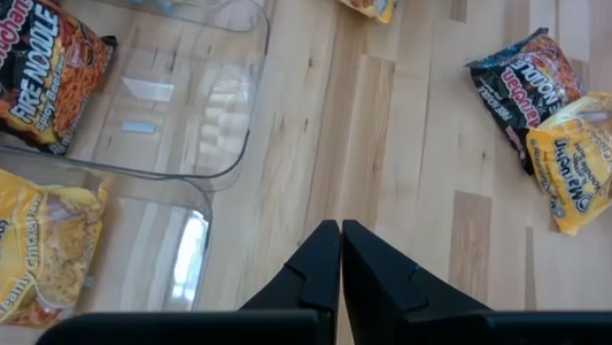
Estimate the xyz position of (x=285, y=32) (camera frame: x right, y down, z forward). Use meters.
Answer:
(-0.025, -0.169, 0.450)

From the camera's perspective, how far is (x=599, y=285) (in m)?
0.420

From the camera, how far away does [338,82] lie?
0.443m

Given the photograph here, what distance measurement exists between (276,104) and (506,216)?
29.6 centimetres

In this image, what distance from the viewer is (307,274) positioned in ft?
0.235

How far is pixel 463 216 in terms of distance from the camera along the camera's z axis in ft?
1.381

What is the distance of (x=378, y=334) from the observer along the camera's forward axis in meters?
0.070

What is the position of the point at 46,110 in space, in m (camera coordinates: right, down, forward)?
(-0.236, -0.056, 0.334)

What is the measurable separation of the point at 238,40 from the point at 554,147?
37.4cm

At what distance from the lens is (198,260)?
1.215ft

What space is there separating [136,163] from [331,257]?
357mm

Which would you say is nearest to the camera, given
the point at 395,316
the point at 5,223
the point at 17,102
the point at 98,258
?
the point at 395,316

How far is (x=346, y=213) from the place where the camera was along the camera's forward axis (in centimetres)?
40.4

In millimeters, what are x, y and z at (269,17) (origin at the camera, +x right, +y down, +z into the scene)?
(-45, -189, 452)

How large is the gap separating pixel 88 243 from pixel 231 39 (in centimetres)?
26.7

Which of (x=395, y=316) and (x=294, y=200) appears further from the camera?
(x=294, y=200)

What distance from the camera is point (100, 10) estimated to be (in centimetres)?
42.3

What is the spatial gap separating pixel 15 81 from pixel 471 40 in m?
0.503

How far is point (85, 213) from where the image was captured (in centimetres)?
32.8

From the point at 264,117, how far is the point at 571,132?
33.6 cm

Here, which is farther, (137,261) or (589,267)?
(589,267)

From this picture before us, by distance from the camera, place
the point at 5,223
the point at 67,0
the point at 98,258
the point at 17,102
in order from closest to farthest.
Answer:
the point at 5,223 → the point at 17,102 → the point at 98,258 → the point at 67,0
